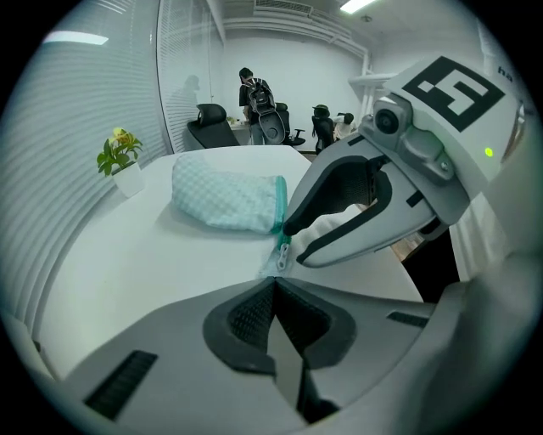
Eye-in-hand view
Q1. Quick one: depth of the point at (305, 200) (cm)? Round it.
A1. Approx. 11 cm.

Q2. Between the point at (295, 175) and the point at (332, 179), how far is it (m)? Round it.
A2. Approx. 0.20 m.

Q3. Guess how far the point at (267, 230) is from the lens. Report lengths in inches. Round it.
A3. Approx. 6 in.

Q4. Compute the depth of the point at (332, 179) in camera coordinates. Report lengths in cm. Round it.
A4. Approx. 10 cm.

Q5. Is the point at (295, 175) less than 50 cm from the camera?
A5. Yes.

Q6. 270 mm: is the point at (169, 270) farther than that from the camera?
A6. No.

